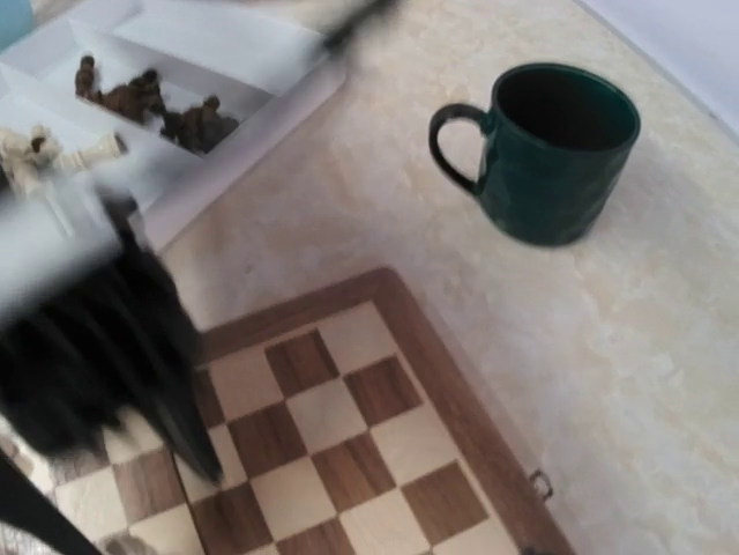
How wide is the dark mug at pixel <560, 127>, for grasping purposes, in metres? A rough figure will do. About 0.11 metres
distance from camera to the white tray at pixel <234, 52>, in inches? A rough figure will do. About 19 inches
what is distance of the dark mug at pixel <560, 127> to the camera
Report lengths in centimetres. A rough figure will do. About 38 centimetres
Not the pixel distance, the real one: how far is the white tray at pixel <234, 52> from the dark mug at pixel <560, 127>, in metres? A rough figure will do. About 0.29 metres
